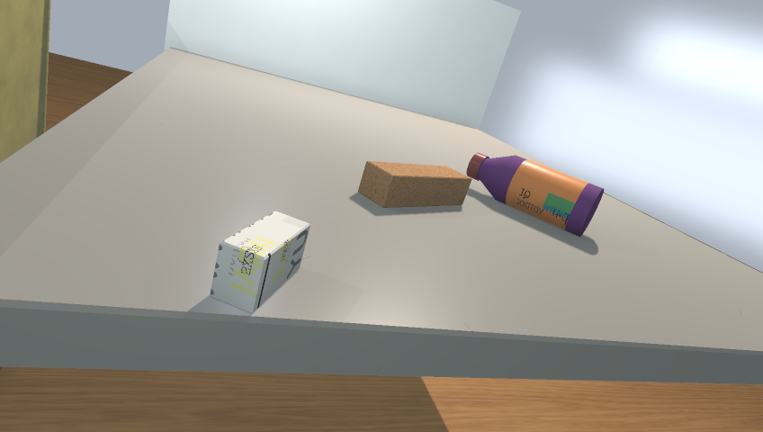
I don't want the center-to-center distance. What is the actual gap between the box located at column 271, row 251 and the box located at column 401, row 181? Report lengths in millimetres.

147

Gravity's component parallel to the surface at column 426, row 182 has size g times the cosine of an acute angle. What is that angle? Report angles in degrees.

1

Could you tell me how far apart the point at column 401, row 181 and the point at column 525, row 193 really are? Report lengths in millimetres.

166

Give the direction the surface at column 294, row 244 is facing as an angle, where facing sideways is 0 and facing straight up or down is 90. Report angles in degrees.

0

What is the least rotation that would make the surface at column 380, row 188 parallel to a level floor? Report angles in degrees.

90

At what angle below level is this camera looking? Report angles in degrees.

19

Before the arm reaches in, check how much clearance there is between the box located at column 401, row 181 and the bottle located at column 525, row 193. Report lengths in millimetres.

56

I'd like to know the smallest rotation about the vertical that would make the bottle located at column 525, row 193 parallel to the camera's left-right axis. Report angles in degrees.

35

